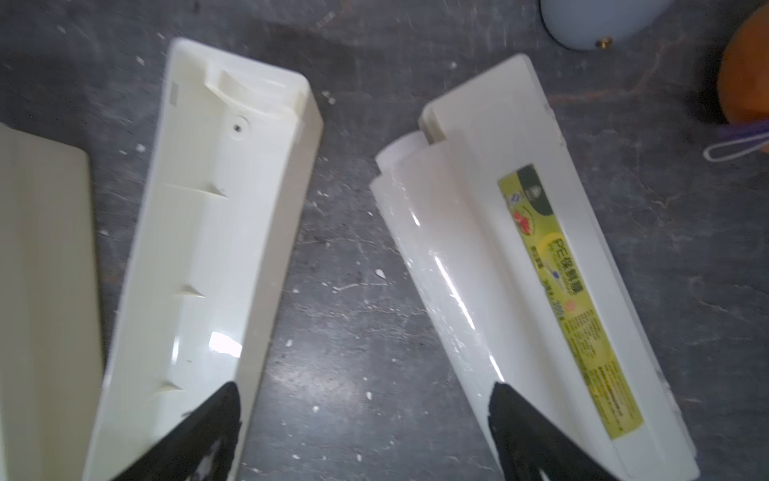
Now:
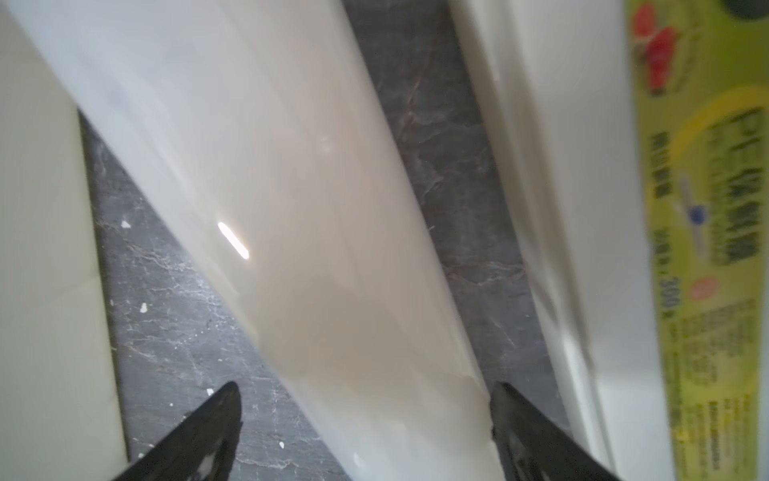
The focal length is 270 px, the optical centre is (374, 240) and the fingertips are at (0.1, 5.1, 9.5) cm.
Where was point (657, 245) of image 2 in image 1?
[545, 287]
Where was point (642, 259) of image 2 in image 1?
[542, 293]
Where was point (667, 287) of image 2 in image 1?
[556, 305]
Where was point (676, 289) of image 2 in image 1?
[560, 306]
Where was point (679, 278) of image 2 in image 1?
[559, 301]
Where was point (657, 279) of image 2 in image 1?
[551, 302]
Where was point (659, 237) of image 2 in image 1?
[545, 283]
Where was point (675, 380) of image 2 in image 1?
[578, 355]
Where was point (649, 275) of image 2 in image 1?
[548, 300]
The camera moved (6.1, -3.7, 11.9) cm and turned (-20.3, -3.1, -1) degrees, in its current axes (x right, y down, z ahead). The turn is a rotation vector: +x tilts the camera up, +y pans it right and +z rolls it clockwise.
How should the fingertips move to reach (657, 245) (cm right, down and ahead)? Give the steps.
Same point in image 1: (545, 287)
Lens distortion: small
Corrected for the turn = (545, 287) rotated by (20.3, 3.1, 1) degrees = (566, 194)
Disparity in x = 566 - 657 = -91 px
Pixels from centre = 566 - 374 = 192 px
Depth = (focal length × move right - pixels from centre × move ahead) / disparity = (270 × 6.1 - 192 × 11.9) / (-91) = (1647 - 2284.8) / (-91) = -637.8 / (-91) = 7.0 cm
Right of the camera = (x - centre x) × depth / focal length = (657 - 374) × 7.0 / 270 = 7.3 cm
Down from the camera = (y - centre y) × depth / focal length = (245 - 240) × 7.0 / 270 = 0.1 cm
Offset = (right, down, depth) - fingertips = (7.3, 0.1, 7.0) - (0.1, 5.1, 9.5) = (7.2, -5.0, -2.5) cm
Between the fingers? no
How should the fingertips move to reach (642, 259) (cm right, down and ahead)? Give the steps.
Same point in image 1: (542, 293)
Lens distortion: small
Corrected for the turn = (542, 293) rotated by (20.3, 3.1, 1) degrees = (561, 200)
Disparity in x = 561 - 642 = -81 px
Pixels from centre = 561 - 374 = 187 px
Depth = (focal length × move right - pixels from centre × move ahead) / disparity = (270 × 6.1 - 187 × 11.9) / (-81) = (1647 - 2225.3) / (-81) = -578.3 / (-81) = 7.1 cm
Right of the camera = (x - centre x) × depth / focal length = (642 - 374) × 7.1 / 270 = 7.0 cm
Down from the camera = (y - centre y) × depth / focal length = (259 - 240) × 7.1 / 270 = 0.5 cm
Offset = (right, down, depth) - fingertips = (7.0, 0.5, 7.1) - (0.1, 5.1, 9.5) = (6.9, -4.6, -2.4) cm
Between the fingers? no
